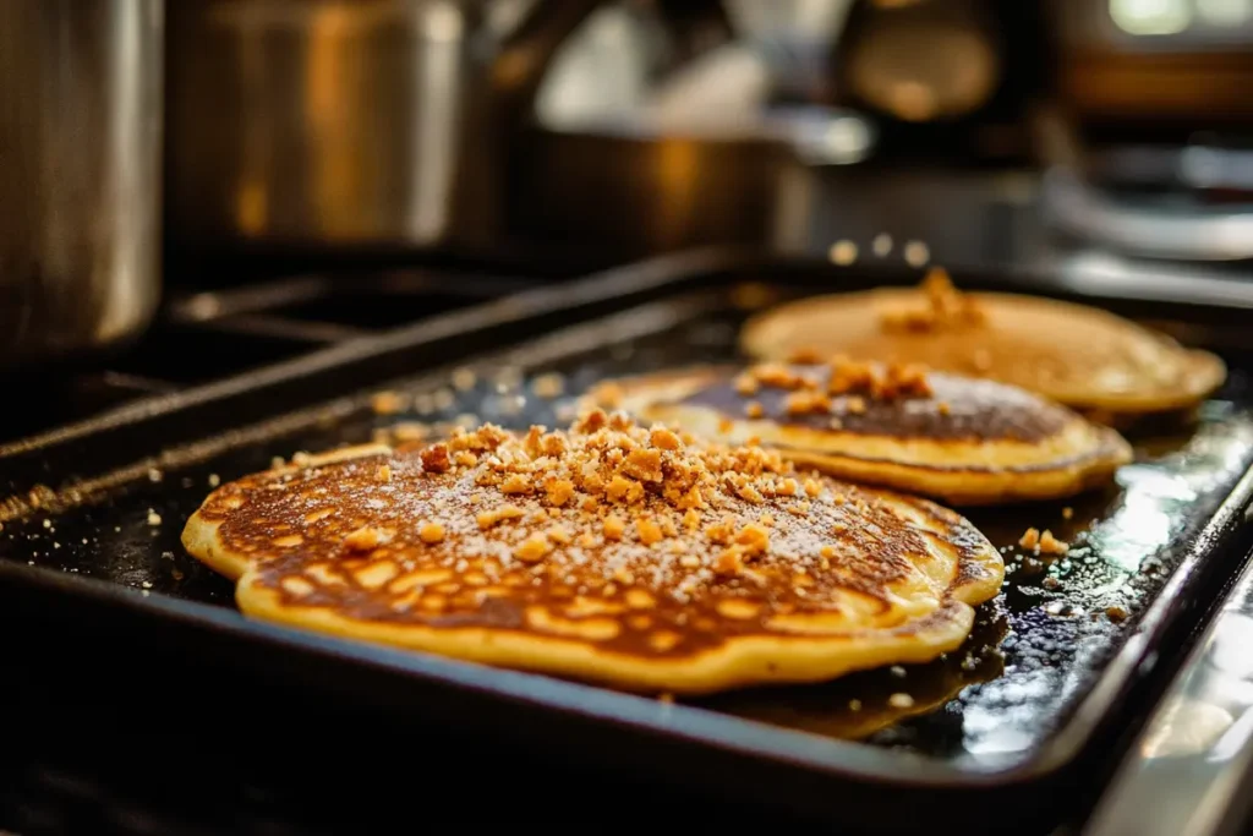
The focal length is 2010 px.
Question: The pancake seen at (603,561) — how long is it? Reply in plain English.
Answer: I'd guess 4.9 inches.

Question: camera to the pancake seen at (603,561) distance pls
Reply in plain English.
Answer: 11.9 inches or so.

